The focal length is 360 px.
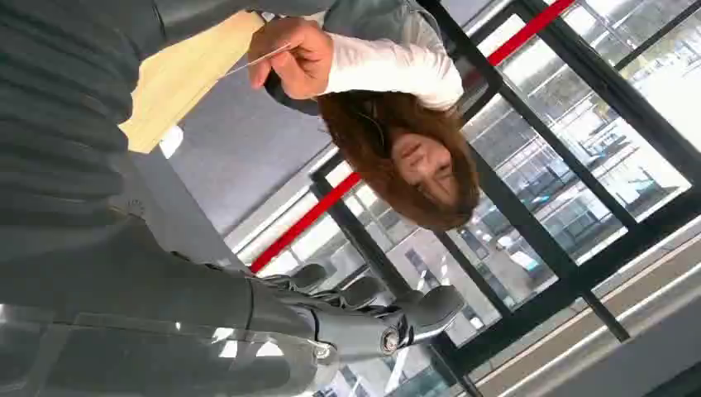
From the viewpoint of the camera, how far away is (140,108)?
63.8 centimetres

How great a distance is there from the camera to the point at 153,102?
64.8 cm
